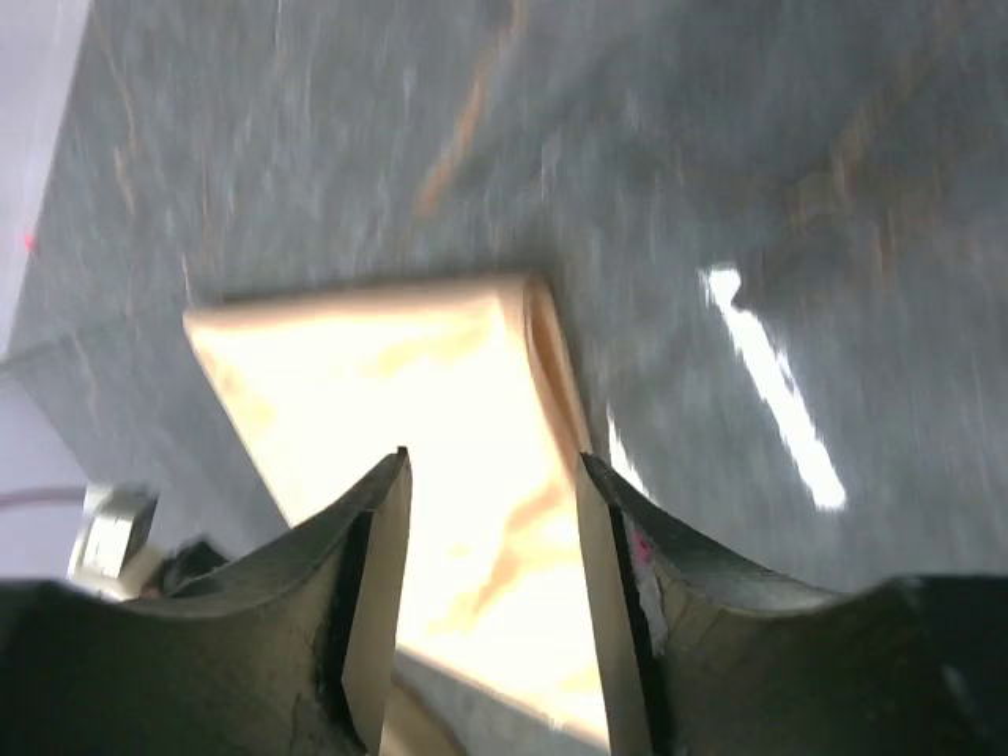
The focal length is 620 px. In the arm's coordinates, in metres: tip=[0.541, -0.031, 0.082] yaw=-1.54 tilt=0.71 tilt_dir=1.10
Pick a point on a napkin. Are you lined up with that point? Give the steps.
Napkin: pixel (394, 378)
Going straight down, the gripper lands at: (623, 355)
Error right in the picture ≈ -0.104 m
Error up in the picture ≈ -0.045 m
Picture right, in the arm's axes = (cos(yaw), sin(yaw)) = (cos(-1.54), sin(-1.54)) = (0.031, -1.000)
Picture up, in the arm's axes = (-sin(yaw), cos(yaw)) = (1.000, 0.031)
Move = error right × picture right + error up × picture up = -0.104 × (0.031, -1.000) + (-0.045) × (1.000, 0.031) = (-0.048, 0.103) m
Target = tip + move = (0.541, -0.031) + (-0.048, 0.103) = (0.493, 0.072) m
Length of the move = √((-0.048)² + 0.103²) = 0.114 m
Lined up (within 0.02 m)? 0.114 ≥ 0.02, so no
